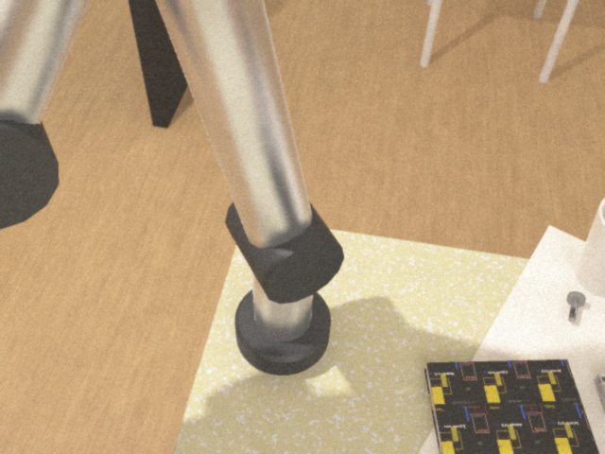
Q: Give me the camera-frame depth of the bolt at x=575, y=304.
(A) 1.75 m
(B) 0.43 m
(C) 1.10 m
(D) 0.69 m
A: D
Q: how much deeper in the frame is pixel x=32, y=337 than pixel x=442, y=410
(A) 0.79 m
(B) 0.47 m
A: A
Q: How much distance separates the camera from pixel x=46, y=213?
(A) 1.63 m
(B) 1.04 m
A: A
